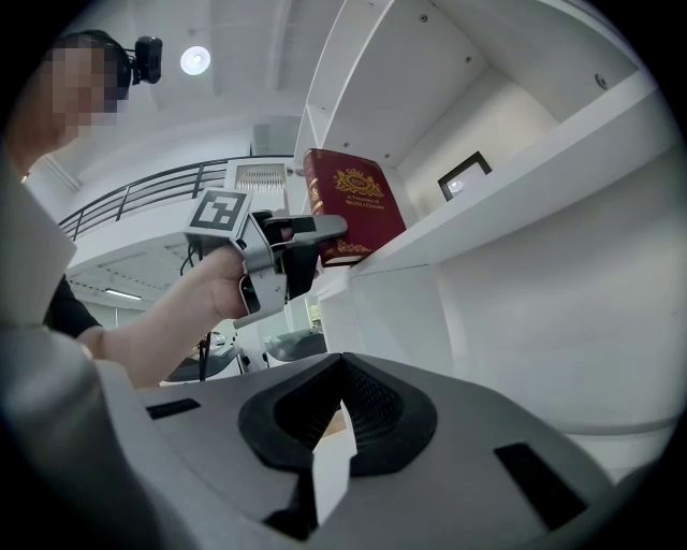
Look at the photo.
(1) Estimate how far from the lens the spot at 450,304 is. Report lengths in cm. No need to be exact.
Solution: 38cm.
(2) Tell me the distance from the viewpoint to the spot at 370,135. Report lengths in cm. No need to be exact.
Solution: 32cm.
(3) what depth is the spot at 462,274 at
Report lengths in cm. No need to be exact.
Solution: 36cm.
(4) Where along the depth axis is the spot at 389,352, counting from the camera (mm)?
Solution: 269mm.
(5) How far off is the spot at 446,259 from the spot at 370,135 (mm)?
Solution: 368mm.
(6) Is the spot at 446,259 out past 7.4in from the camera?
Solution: Yep.
